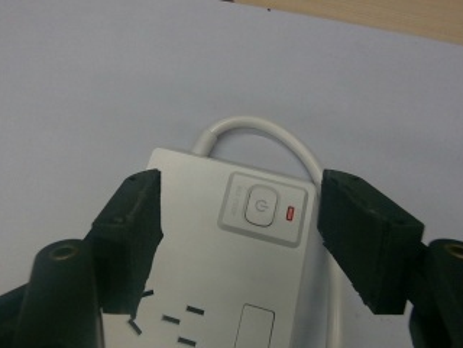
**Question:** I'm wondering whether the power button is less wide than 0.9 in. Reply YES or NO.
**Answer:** YES

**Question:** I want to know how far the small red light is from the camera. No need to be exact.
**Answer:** approximately 6 in

